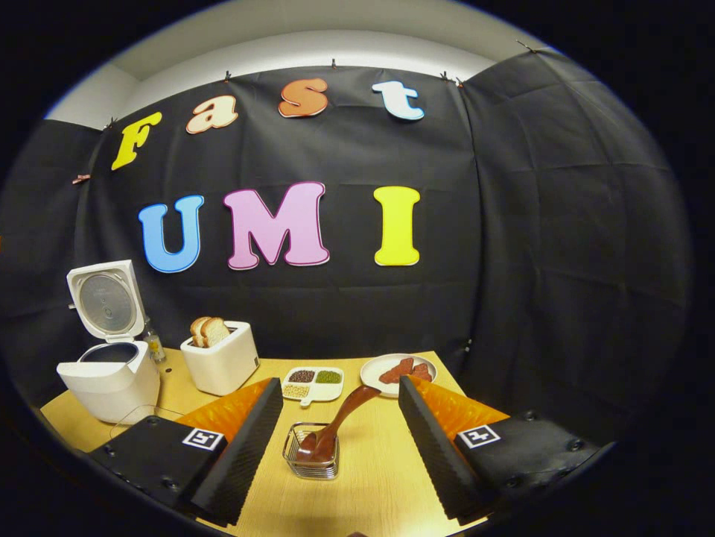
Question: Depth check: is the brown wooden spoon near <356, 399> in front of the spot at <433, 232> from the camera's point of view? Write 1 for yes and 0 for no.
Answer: 1

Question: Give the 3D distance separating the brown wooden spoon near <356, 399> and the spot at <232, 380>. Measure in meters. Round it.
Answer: around 0.38 m

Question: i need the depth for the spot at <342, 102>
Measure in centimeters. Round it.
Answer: around 72 cm

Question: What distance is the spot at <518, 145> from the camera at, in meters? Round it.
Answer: around 0.59 m

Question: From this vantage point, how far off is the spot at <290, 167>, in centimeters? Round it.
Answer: around 73 cm

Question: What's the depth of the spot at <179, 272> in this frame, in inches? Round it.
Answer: around 28 in

